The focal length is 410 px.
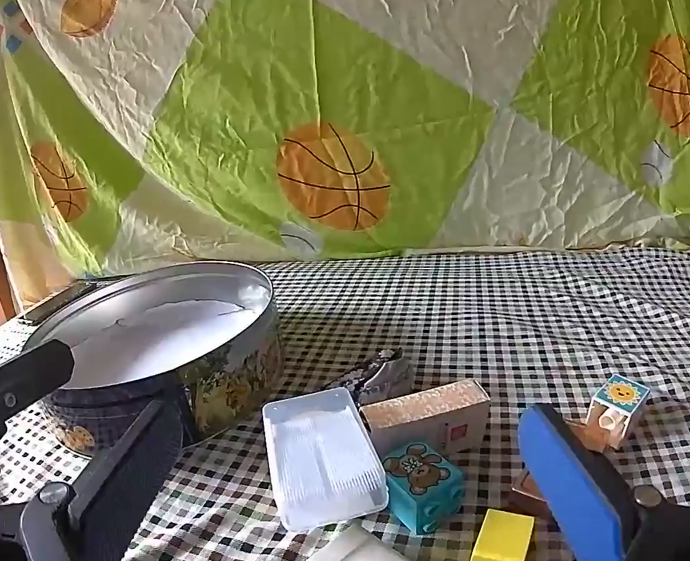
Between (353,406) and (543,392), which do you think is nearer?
(353,406)

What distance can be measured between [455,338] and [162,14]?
61.6 centimetres

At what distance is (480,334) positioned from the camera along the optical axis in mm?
380

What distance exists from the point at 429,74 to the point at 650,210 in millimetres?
385

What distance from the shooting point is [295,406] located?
228mm

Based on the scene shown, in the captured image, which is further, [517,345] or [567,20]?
[567,20]

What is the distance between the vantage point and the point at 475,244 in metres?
0.577

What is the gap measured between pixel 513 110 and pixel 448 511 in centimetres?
49.0

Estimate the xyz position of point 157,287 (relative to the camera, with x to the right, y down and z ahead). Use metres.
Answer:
(-0.238, 0.008, 0.481)

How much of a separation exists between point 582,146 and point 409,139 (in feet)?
0.813

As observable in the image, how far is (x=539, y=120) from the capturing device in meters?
0.482

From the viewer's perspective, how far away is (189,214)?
63.4 cm

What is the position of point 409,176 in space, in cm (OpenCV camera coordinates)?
(8.9, -14.3, 54.3)

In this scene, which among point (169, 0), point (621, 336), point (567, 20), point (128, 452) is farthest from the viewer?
point (169, 0)

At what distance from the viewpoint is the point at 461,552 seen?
0.173 meters

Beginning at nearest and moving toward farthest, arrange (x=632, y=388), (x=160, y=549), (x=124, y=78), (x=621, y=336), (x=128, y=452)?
(x=128, y=452) → (x=160, y=549) → (x=632, y=388) → (x=621, y=336) → (x=124, y=78)

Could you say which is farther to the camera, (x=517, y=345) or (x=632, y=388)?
(x=517, y=345)

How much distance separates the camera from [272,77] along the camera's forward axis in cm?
51.2

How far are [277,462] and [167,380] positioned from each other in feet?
0.353

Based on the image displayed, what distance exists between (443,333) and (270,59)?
16.73 inches

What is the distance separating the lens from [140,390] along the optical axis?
0.244m

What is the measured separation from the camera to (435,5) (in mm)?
446

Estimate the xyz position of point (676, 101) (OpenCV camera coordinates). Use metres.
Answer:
(0.490, -0.269, 0.414)
